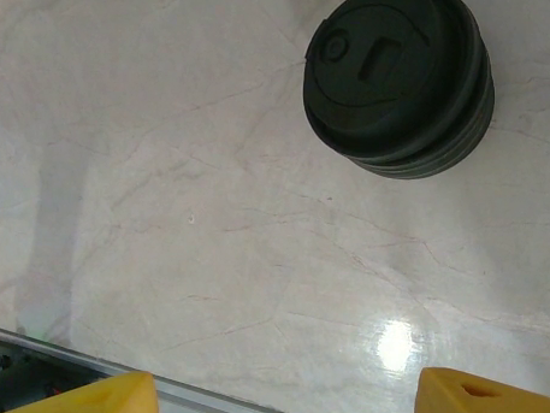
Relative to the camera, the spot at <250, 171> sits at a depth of 0.36 m.
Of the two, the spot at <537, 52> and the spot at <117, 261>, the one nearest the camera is the spot at <537, 52>.
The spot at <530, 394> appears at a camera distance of 0.08 m.
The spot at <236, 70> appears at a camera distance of 0.35 m.
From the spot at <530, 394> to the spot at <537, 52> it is 0.23 m.
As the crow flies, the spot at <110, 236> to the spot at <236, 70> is 0.21 m.
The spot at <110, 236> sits 0.45 m from the camera.
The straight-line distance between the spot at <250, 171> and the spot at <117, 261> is 0.18 m.
